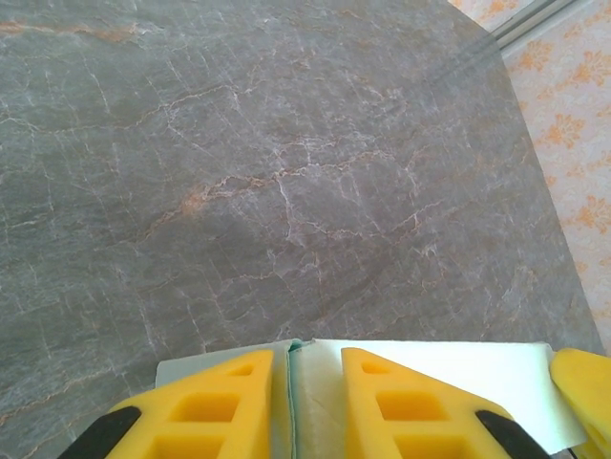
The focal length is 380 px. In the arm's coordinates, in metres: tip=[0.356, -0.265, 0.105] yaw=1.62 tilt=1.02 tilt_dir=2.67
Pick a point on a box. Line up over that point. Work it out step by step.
Box: at (458, 367)
Where the gripper would land: (305, 369)
Gap right in the picture ≈ 0.067 m
Gap up in the picture ≈ 0.001 m
Picture right, in the arm's axes = (cos(yaw), sin(yaw)) = (cos(1.62), sin(1.62)) = (-0.049, 0.999)
Picture up, in the arm's axes = (-sin(yaw), cos(yaw)) = (-0.999, -0.049)
Move = gap right × picture right + gap up × picture up = 0.067 × (-0.049, 0.999) + 0.001 × (-0.999, -0.049) = (-0.004, 0.067) m
New position = tip + move = (0.356, -0.265) + (-0.004, 0.067) = (0.352, -0.198) m
Distance to move = √((-0.004)² + 0.067²) = 0.067 m
Already lined up (within 0.02 m)? 0.067 ≥ 0.02, so no
